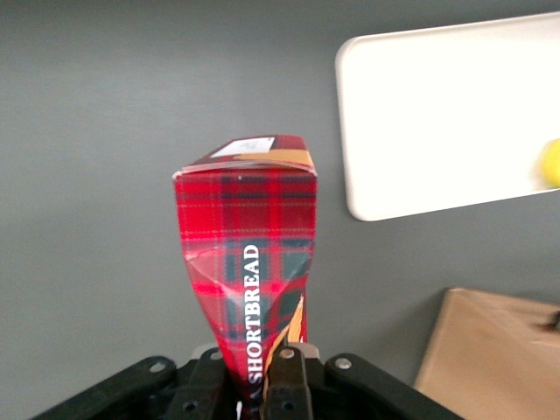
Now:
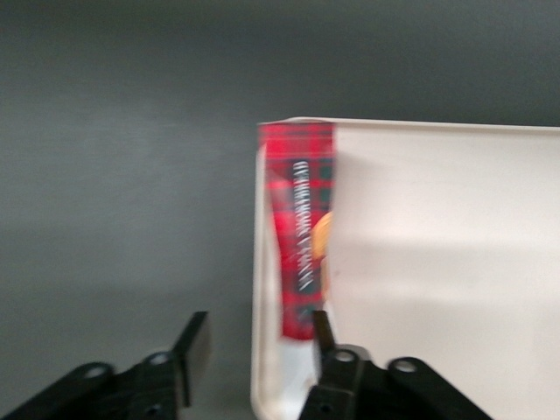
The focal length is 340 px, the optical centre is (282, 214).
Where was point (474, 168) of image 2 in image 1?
[465, 49]
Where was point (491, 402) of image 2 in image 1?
[482, 188]
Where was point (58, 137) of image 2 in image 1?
[213, 71]
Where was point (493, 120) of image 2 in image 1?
[474, 15]
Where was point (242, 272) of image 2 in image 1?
[337, 137]
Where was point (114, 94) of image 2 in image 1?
[243, 36]
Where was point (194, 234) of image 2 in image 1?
[306, 119]
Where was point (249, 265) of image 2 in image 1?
[340, 132]
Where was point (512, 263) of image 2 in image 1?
[489, 104]
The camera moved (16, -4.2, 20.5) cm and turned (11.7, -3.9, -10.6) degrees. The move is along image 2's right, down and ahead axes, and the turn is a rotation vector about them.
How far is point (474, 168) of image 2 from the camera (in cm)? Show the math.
Same point in image 1: (465, 49)
Lens distortion: small
With the camera's turn undone = (465, 49) rotated by (-11.7, 3.9, 10.6) degrees = (504, 159)
Shift in x = 504 − 474 = 30 px
Pixels from centre = 504 − 282 = 222 px
Depth = (focal length × move right − pixels from centre × move ahead) / shift = (340 × 16 − 222 × 20.5) / 30 = (5440 − 4551) / 30 = 889 / 30 = 29.6 cm
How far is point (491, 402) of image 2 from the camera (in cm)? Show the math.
Same point in image 1: (482, 188)
Lens distortion: small
With the camera's turn undone = (482, 188) rotated by (-11.7, 3.9, 10.6) degrees = (513, 300)
Shift in y = 300 − 402 = -102 px
Pixels from centre = 300 − 214 = 86 px
Depth = (focal length × move down − pixels from centre × move ahead) / shift = (340 × (-4.2) − 86 × 20.5) / (-102) = (-1428 − 1763) / (-102) = -3191 / (-102) = 31.3 cm
